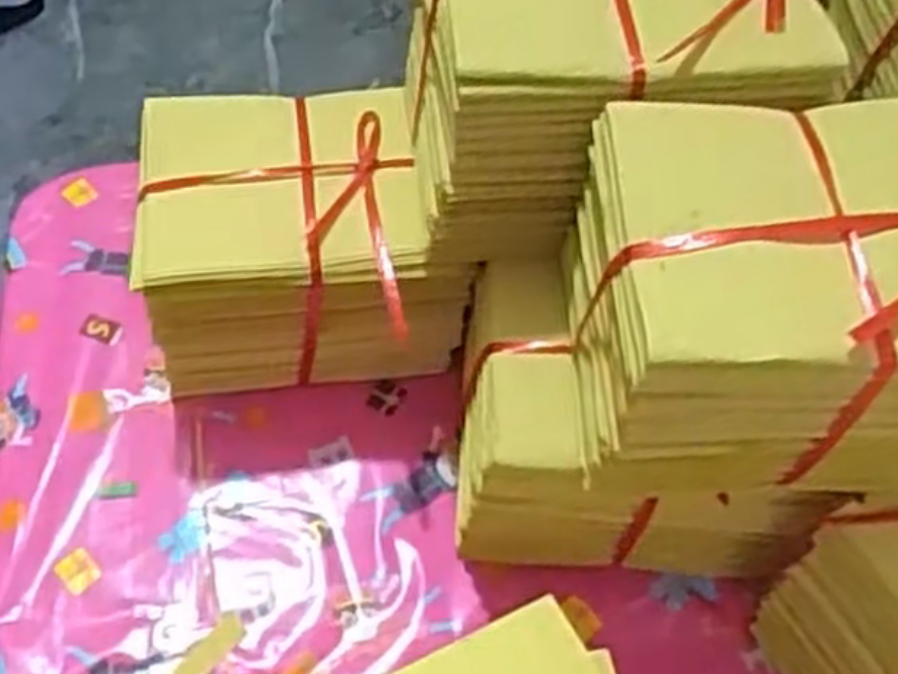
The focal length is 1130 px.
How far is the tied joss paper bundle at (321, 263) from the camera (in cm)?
61.9
